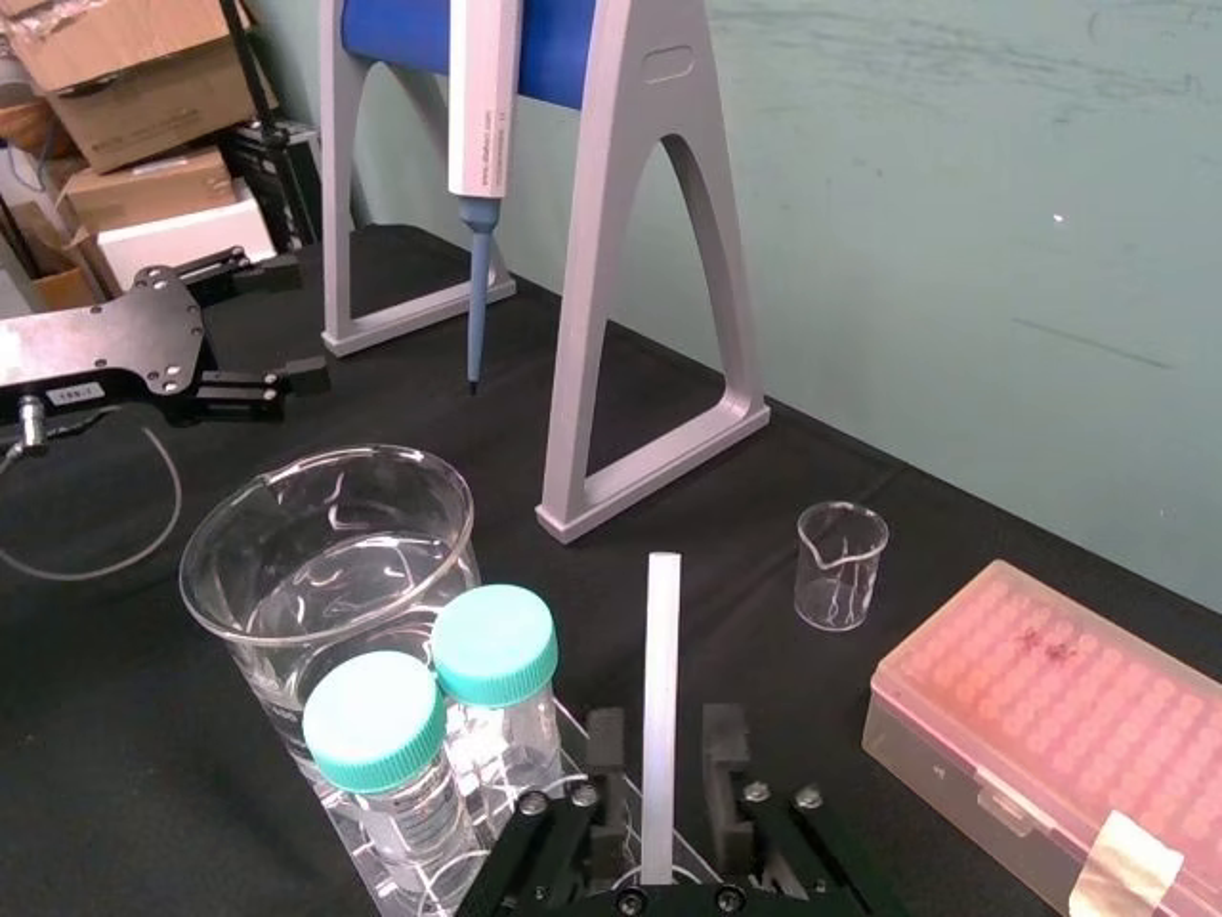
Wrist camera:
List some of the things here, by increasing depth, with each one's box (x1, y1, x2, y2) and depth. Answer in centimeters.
clear vial with teal cap: [302, 651, 485, 917]; 18.4 cm
clear vial with teal cap: [432, 585, 561, 833]; 20.1 cm
pink pipette tip box: [863, 562, 1222, 917]; 25.6 cm
small glass beaker: [179, 445, 479, 789]; 28.9 cm
gray pipette stand: [321, 0, 769, 543]; 30.3 cm
white and blue pipette: [449, 0, 523, 394]; 32.8 cm
small glass beaker: [794, 502, 890, 632]; 35.0 cm
cardboard box: [10, 0, 229, 94]; 135.5 cm
cardboard box: [48, 38, 254, 172]; 147.7 cm
cardboard box: [97, 181, 277, 290]; 148.2 cm
cardboard box: [63, 147, 237, 233]; 148.8 cm
cardboard box: [32, 267, 97, 311]; 197.2 cm

